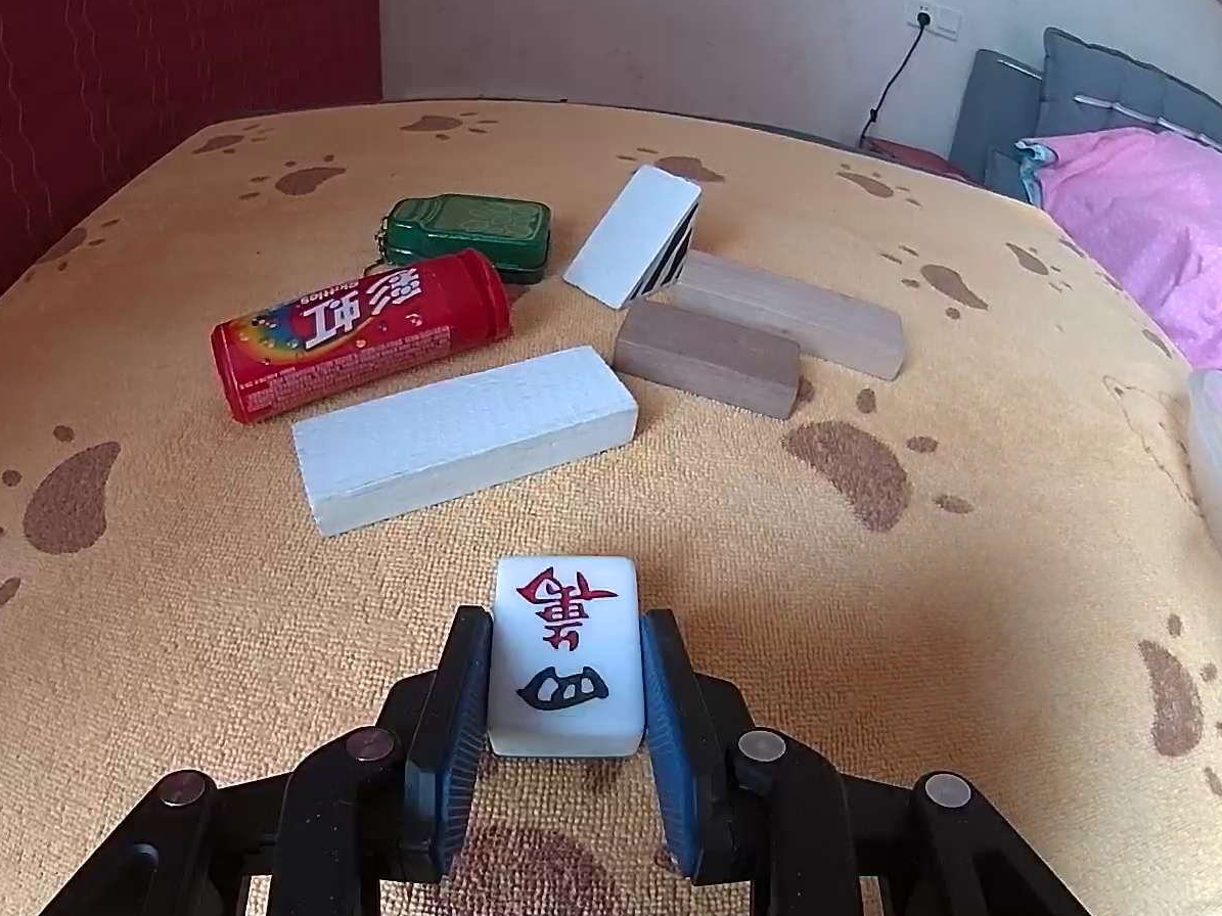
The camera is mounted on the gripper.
If the red can at pixel <360, 336> were perfectly sharp in this shot, would any blur on the white mahjong tile at pixel <564, 655> come from it being behind the focus or in front of the focus?
in front of the focus
If I want a cropped picture showing the pale wooden block at pixel <795, 309> without the white block at pixel <462, 439>, should I cut from the right or left side?
left
